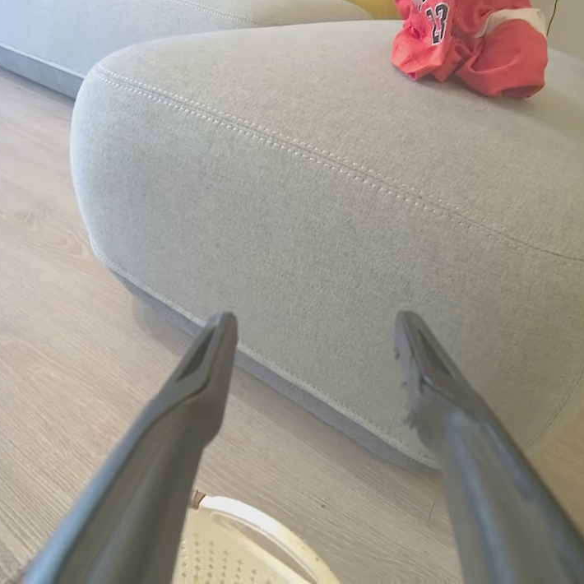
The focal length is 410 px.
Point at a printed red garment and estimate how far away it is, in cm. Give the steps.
Position in the image: (461, 41)
Edge pixels: (393, 45), (547, 45)
Size in the image = 547 - 393 = 154 px
Actual size ≈ 14.0 cm
Depth = focal length × actual size / size in the image = 410 × 14.0 / 154 = 37.3 cm
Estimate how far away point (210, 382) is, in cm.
8.4
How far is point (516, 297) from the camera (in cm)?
26.3
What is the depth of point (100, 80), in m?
0.382
